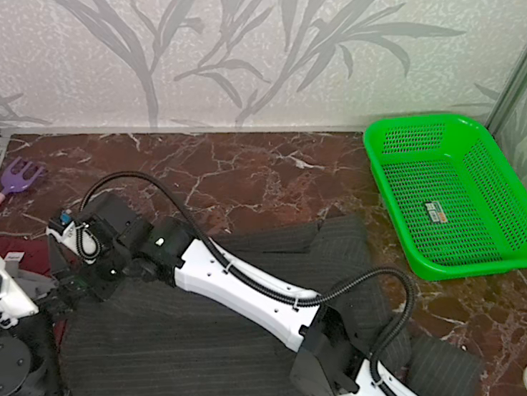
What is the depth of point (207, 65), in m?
1.156
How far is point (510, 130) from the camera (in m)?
1.228
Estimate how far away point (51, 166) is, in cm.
118.8
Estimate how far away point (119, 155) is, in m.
1.212
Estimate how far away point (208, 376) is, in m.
0.887
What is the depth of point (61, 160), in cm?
120.4
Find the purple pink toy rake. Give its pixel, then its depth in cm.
(15, 180), 114.7 cm
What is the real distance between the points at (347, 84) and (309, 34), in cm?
16.9
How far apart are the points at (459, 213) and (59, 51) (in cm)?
90.7
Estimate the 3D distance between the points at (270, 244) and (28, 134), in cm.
64.2
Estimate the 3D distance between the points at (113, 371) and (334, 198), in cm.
56.4
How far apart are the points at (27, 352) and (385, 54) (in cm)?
94.2
